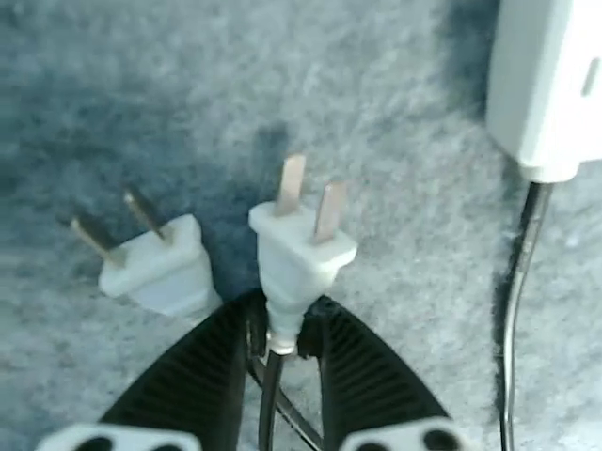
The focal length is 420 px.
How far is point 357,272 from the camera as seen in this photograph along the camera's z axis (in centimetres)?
11.9

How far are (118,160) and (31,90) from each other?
2.0 centimetres

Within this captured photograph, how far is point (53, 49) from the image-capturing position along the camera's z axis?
8.0 centimetres

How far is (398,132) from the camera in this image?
0.318ft

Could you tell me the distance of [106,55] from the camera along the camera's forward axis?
0.269ft

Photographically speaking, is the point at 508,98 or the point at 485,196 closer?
the point at 508,98

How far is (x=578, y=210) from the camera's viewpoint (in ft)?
0.38

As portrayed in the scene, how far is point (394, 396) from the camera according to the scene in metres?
0.09

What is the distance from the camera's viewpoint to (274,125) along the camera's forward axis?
0.09 m

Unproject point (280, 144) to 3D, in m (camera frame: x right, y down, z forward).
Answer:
(-0.007, -0.019, 0.096)

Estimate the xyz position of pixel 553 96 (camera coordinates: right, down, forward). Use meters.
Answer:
(0.044, -0.024, 0.077)

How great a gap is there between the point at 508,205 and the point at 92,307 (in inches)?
4.53

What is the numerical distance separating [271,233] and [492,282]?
74 millimetres

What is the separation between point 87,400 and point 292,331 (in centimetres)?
7.9

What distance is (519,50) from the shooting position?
79 mm

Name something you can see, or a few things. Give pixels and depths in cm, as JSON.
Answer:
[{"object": "gripped plug", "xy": [298, 250], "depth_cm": 8.8}, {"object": "white outlet socket", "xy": [546, 85], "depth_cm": 7.6}, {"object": "grey carpet", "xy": [142, 95], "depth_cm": 8.7}]

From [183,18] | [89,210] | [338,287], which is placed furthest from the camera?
[338,287]
